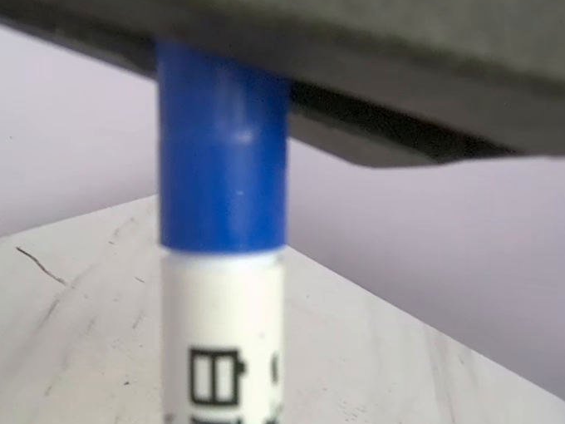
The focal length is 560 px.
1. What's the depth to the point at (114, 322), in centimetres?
45.3
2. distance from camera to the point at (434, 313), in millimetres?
671
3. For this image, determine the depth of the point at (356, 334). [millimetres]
547
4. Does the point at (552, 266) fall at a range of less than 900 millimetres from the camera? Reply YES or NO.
YES.
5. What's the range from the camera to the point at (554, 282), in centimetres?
60.4
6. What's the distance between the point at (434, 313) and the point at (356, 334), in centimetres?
16.3
